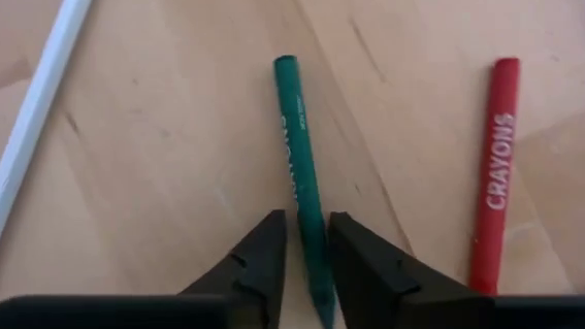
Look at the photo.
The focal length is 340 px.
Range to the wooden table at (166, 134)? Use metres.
0.108m
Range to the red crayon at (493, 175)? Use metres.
0.113m
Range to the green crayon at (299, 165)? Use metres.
0.106m
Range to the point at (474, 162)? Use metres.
0.118m
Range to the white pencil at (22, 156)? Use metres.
0.101m
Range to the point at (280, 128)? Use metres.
0.112m
